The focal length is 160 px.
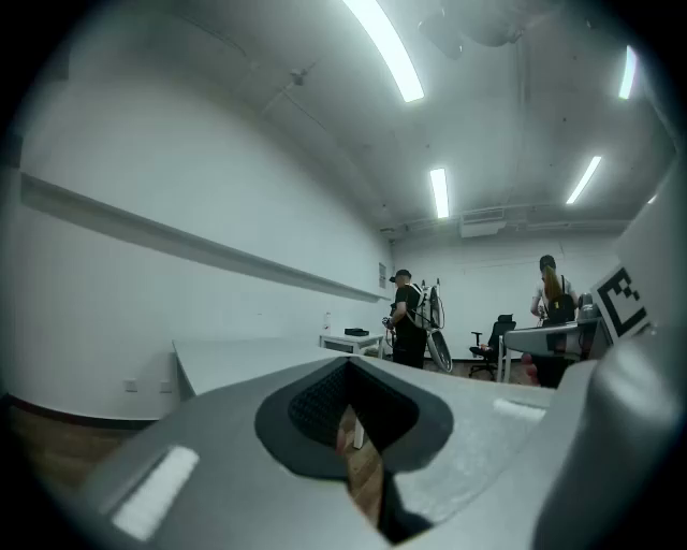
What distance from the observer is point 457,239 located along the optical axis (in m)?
3.356

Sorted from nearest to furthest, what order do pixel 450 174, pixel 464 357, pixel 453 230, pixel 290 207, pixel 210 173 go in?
pixel 210 173
pixel 290 207
pixel 450 174
pixel 464 357
pixel 453 230

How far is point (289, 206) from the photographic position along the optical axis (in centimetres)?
162.7

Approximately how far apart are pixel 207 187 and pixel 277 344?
4.572ft

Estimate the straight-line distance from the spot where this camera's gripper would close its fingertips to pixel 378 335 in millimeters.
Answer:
2281

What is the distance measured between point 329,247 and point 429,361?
3.081 metres

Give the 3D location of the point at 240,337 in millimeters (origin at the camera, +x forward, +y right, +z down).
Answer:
(1197, -889, 528)

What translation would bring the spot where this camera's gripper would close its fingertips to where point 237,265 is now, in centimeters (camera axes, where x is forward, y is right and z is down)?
(114.8, -94.0, -14.3)

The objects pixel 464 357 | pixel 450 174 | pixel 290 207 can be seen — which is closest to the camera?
pixel 290 207

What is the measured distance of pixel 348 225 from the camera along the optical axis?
2.576 m

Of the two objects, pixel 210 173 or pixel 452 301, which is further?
pixel 452 301

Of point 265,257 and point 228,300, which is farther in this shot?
point 265,257

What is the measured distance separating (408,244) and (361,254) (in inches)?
72.88

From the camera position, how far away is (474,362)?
2639 mm

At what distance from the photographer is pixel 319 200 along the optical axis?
6.707 feet

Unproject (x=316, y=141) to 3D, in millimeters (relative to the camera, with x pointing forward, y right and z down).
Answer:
(1725, -375, -1747)

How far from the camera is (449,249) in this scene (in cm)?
343.4

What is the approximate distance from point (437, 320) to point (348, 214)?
2.063 m

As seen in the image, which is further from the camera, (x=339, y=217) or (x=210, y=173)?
(x=339, y=217)

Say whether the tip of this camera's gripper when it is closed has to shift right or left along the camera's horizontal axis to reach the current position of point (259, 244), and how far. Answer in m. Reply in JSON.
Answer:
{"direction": "left", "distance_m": 0.770}

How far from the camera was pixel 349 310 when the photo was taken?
2546 millimetres

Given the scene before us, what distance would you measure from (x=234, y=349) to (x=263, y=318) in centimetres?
50.3

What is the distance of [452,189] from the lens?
2436 millimetres

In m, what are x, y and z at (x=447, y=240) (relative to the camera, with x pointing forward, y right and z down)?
(3.494, 2.461, -0.872)

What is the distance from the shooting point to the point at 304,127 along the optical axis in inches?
59.97

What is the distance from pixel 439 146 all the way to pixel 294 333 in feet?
10.115

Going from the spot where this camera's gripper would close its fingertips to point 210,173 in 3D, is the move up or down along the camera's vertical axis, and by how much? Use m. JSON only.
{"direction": "up", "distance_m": 0.886}
